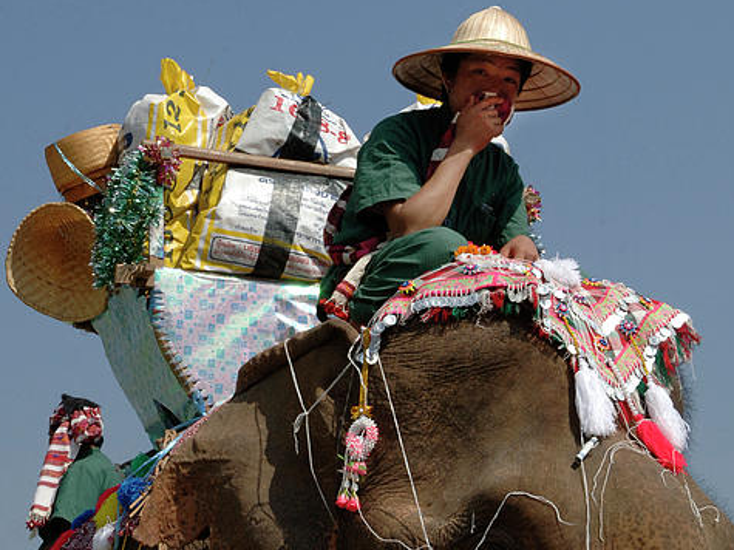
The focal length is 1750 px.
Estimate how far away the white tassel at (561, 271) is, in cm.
464.1
